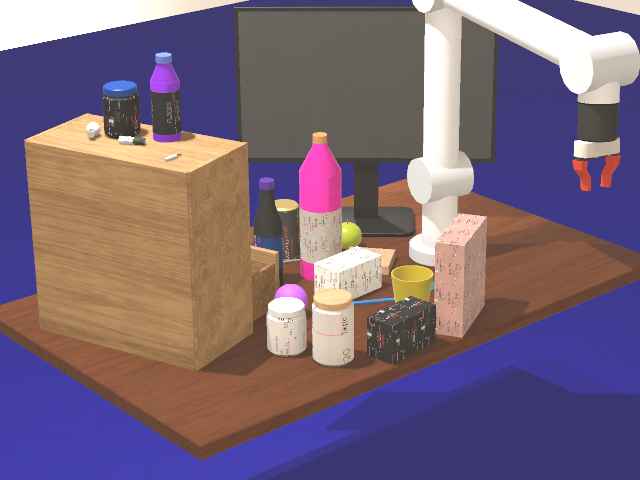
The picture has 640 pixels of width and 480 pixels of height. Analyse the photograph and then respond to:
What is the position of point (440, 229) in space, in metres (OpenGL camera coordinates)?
(0.258, 0.022, -3.378)

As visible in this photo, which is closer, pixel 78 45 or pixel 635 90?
pixel 635 90

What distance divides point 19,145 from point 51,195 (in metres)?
3.452

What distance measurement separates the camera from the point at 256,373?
293.1cm

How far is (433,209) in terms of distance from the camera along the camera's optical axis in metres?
3.364

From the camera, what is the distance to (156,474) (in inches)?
155.45

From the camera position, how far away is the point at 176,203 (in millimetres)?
2831

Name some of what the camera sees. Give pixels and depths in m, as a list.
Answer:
- jar [121, 109]: 2.950 m
- box [349, 272]: 3.205 m

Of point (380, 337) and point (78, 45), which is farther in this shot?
point (78, 45)

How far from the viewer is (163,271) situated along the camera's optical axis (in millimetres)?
2901

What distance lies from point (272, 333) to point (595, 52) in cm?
79.2

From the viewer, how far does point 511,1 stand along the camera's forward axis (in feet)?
9.927

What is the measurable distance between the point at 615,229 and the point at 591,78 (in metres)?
2.713

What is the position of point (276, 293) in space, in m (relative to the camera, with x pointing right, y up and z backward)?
(-0.087, -0.106, -3.143)

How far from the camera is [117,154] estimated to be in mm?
2894

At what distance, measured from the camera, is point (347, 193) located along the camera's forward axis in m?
5.799

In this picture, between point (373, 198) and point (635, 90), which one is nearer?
point (373, 198)

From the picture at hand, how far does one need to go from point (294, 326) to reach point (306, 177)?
40.2 centimetres
